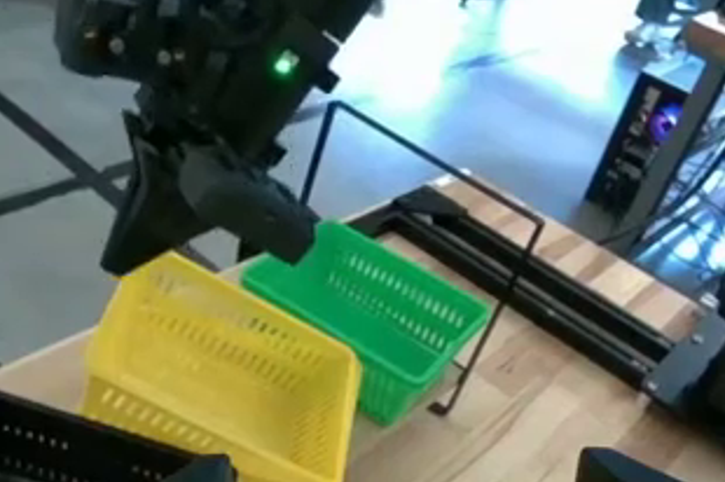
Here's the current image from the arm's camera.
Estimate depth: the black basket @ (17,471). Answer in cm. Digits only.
43.5
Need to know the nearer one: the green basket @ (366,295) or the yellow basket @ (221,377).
yellow basket
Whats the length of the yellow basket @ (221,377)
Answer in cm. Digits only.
16.4
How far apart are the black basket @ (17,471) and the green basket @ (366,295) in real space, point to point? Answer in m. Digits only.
0.289
